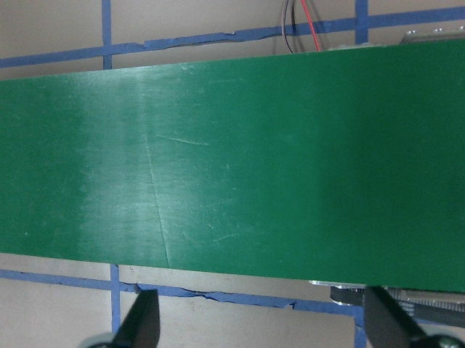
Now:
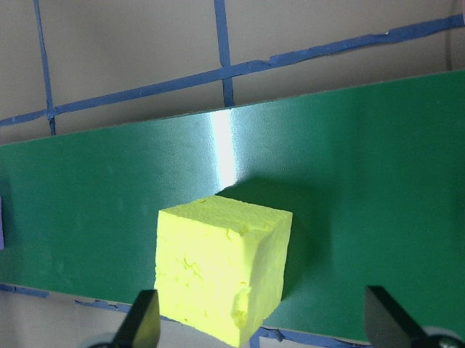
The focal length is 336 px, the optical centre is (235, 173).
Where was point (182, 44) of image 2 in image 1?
[70, 20]
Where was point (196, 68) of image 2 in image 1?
[81, 43]
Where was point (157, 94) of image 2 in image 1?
[42, 63]
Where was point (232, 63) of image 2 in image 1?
[112, 42]
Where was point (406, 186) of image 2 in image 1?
[217, 142]
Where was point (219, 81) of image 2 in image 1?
[100, 57]
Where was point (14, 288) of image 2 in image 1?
out of view
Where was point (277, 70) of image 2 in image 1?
[150, 53]
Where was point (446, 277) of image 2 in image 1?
[240, 212]
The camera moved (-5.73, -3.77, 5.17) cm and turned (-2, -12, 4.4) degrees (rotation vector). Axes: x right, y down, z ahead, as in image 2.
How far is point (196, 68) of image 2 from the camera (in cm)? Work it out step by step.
Match in image 1: (81, 43)
Lens distortion: small
With the camera's turn undone = (81, 43) rotated by (2, 12, -4.4) degrees = (149, 48)
Disparity in x = 149 - 196 = -47 px
Pixels from centre = 149 - 235 = -86 px
Depth = (focal length * move right - pixels from centre * move ahead) / disparity = (336 * (-5.73) - (-86) * 5.17) / (-47) = (-1925.28 - (-444.62)) / (-47) = -1480.66 / (-47) = 31.5 cm
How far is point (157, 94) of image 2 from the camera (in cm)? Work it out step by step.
Match in image 1: (42, 63)
Lens distortion: small
With the camera's turn undone = (42, 63) rotated by (2, 12, -4.4) degrees = (118, 72)
Disparity in x = 118 - 157 = -39 px
Pixels from centre = 118 - 235 = -117 px
Depth = (focal length * move right - pixels from centre * move ahead) / disparity = (336 * (-5.73) - (-117) * 5.17) / (-39) = (-1925.28 - (-604.89)) / (-39) = -1320.39 / (-39) = 33.9 cm
